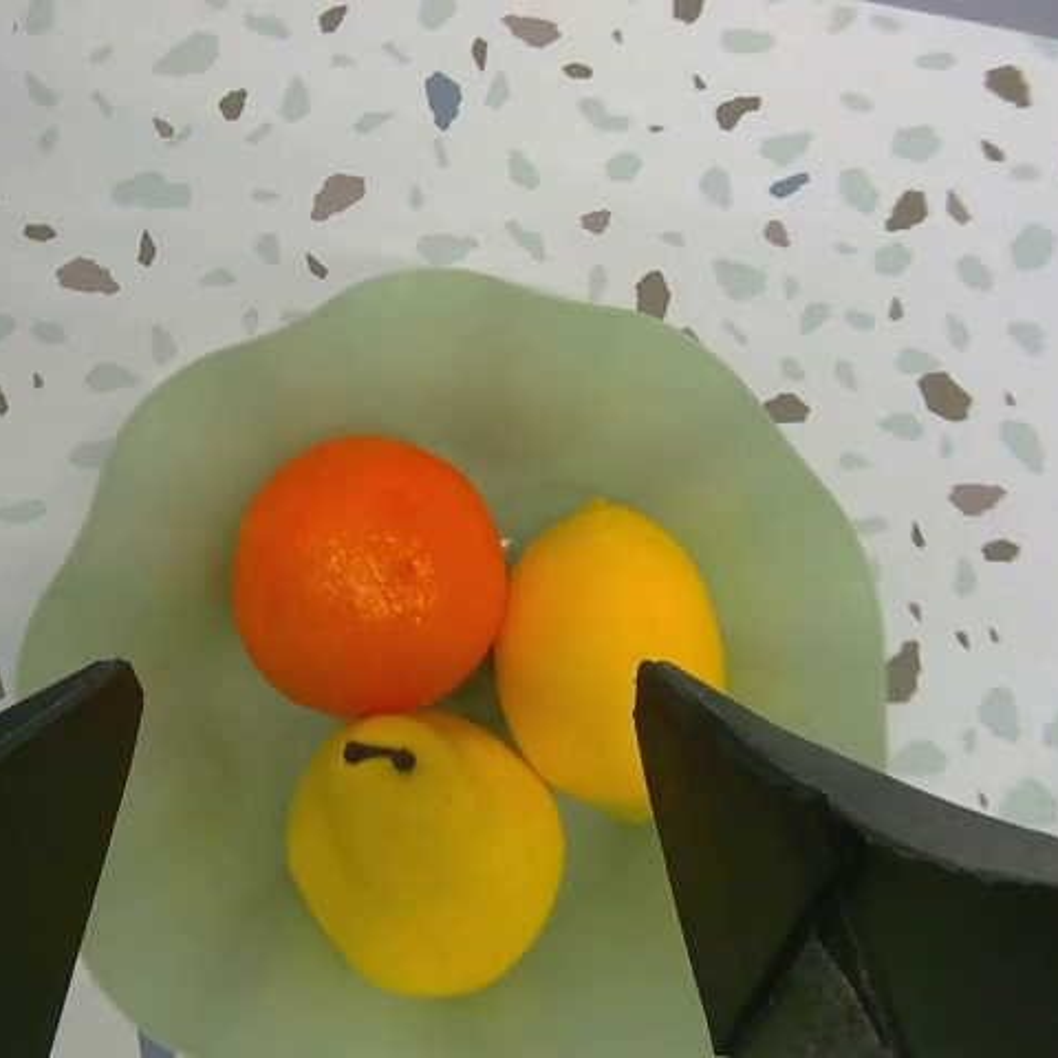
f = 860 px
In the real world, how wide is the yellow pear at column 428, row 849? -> ~7.6 centimeters
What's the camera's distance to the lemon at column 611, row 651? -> ~22.2 centimeters
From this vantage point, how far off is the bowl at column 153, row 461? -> ~22.1 centimeters
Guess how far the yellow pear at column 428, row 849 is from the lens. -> ~19.7 centimeters
